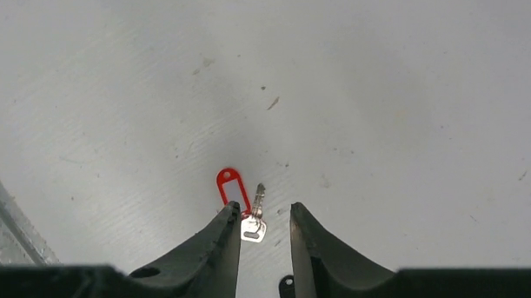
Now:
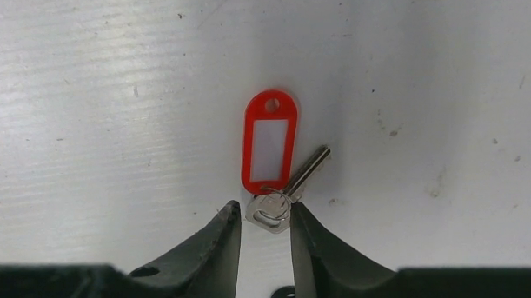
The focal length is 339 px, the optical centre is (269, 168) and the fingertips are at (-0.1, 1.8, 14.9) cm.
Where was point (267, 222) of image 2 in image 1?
[253, 237]
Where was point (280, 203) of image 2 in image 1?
[254, 223]
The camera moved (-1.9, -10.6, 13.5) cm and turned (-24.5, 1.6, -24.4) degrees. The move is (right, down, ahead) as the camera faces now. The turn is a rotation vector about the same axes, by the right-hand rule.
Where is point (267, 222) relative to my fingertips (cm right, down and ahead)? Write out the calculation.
Same point in image 1: (253, 237)
Lens distortion: small
Corrected for the turn = (253, 237) rotated by (24.5, -1.6, 24.4) degrees = (247, 79)
Disparity in y = 79 − 222 = -143 px
Pixels from centre = 79 − 168 = -89 px
Depth = (focal length × move down − pixels from centre × move ahead) / disparity = (339 × (-10.6) − (-89) × 13.5) / (-143) = (-3593.4 − (-1201.5)) / (-143) = -2391.9 / (-143) = 16.7 cm
Right of the camera = (x − centre x) × depth / focal length = (267 − 269) × 16.7 / 339 = -0.1 cm
Down from the camera = (y − centre y) × depth / focal length = (222 − 168) × 16.7 / 339 = 2.7 cm
Offset = (right, down, depth) − fingertips = (-0.1, 2.7, 16.7) − (-0.1, 1.8, 14.9) = (0.0, 0.9, 1.8) cm
If I closed now, would that point be between the fingertips? no
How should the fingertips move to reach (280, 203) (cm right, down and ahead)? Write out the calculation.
Same point in image 1: (254, 223)
Lens distortion: small
Corrected for the turn = (254, 223) rotated by (24.5, -1.6, 24.4) degrees = (254, 66)
Disparity in y = 66 − 203 = -137 px
Pixels from centre = 66 − 168 = -102 px
Depth = (focal length × move down − pixels from centre × move ahead) / disparity = (339 × (-10.6) − (-102) × 13.5) / (-137) = (-3593.4 − (-1377)) / (-137) = -2216.4 / (-137) = 16.2 cm
Right of the camera = (x − centre x) × depth / focal length = (280 − 269) × 16.2 / 339 = 0.5 cm
Down from the camera = (y − centre y) × depth / focal length = (203 − 168) × 16.2 / 339 = 1.7 cm
Offset = (right, down, depth) − fingertips = (0.5, 1.7, 16.2) − (-0.1, 1.8, 14.9) = (0.6, -0.1, 1.3) cm
If I closed now, would that point be between the fingertips? maybe
